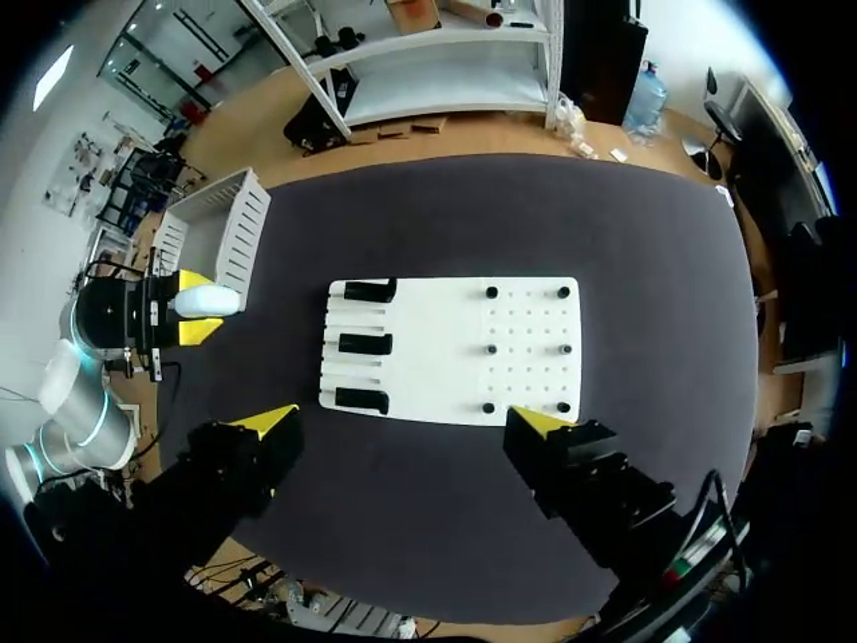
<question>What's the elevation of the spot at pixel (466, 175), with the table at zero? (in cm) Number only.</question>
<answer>0.0</answer>
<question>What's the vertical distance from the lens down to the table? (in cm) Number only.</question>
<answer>30.5</answer>
